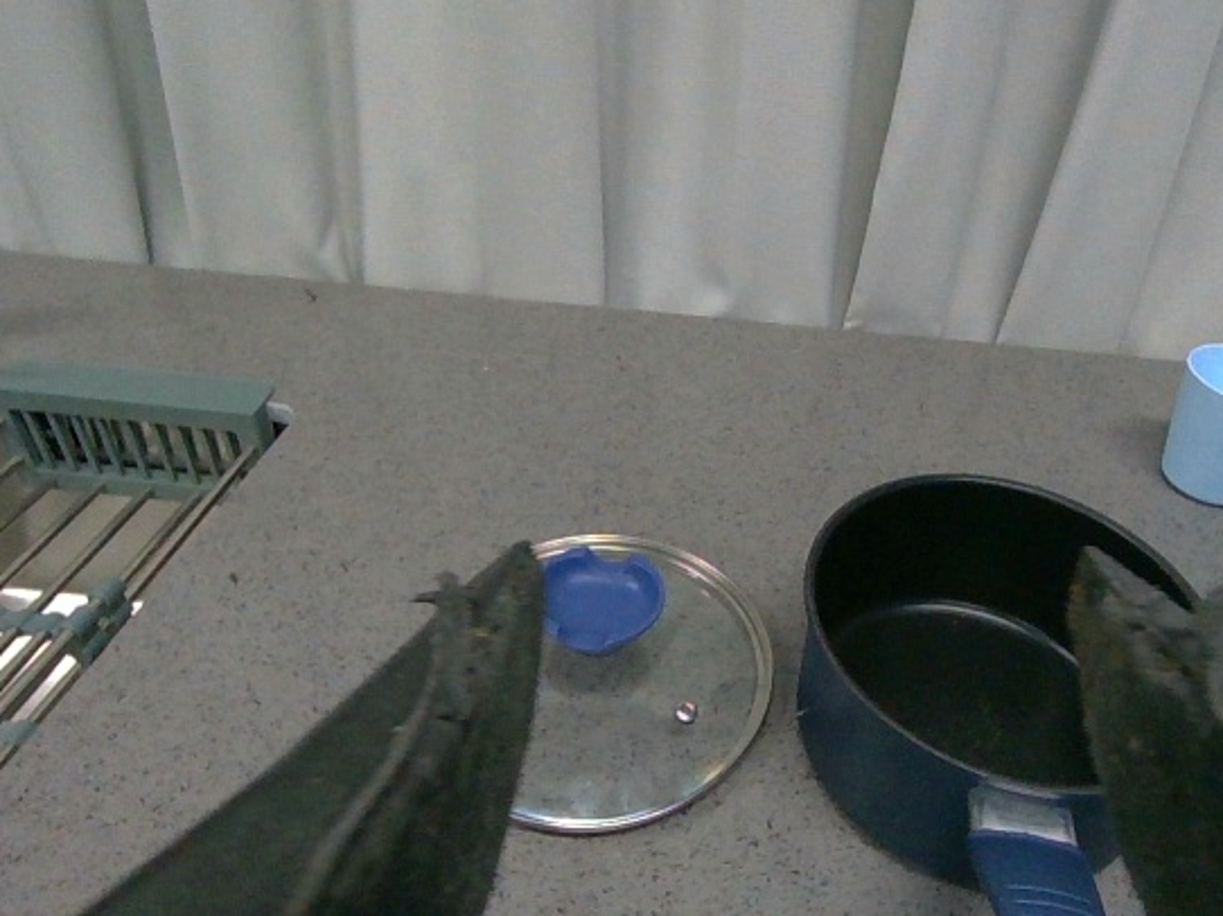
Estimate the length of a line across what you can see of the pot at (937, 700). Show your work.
Physical size ≈ 17.3 cm
Edge pixels: (924, 870), (1026, 486)
Size in pixels = sqrt((1026 - 924)^2 + (870 - 486)^2) = 397 px
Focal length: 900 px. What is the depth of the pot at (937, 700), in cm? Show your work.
Depth = focal length * physical size / size in pixels = 900 * 17.3 / 397 = 39.2 cm
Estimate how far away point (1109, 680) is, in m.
0.089
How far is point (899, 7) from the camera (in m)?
0.616
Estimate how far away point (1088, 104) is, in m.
0.615
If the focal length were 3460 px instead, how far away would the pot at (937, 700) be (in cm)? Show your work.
Depth = focal length * physical size / size in pixels = 3460 * 17.3 / 397 = 150.8 cm
